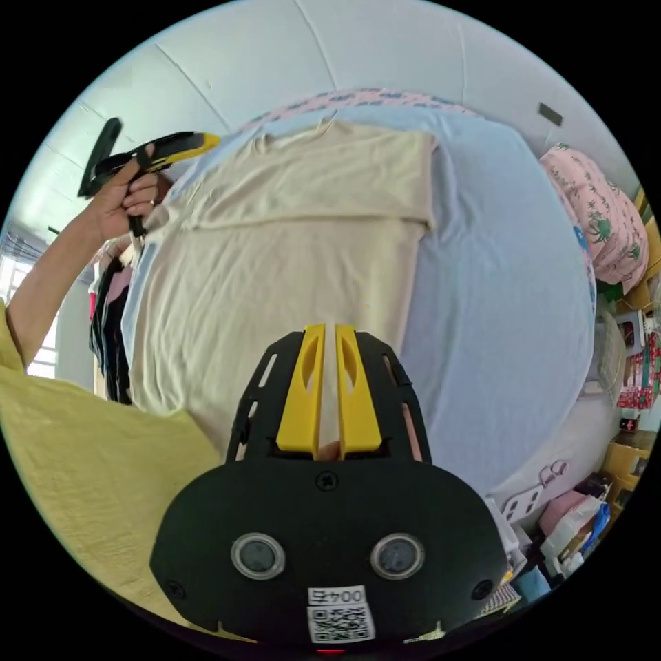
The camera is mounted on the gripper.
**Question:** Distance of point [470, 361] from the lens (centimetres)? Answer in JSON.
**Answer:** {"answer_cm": 17.6}

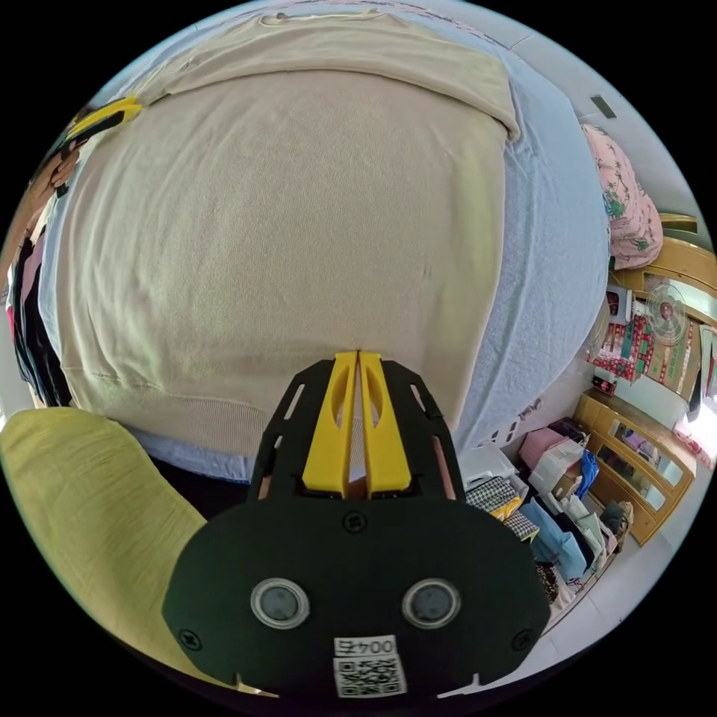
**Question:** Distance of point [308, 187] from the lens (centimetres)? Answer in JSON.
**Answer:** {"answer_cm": 12.2}

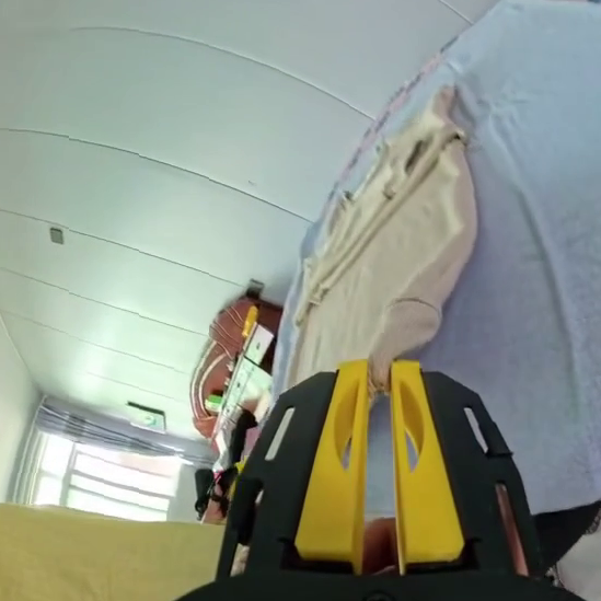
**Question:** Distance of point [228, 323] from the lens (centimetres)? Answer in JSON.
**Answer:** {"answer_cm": 178.2}

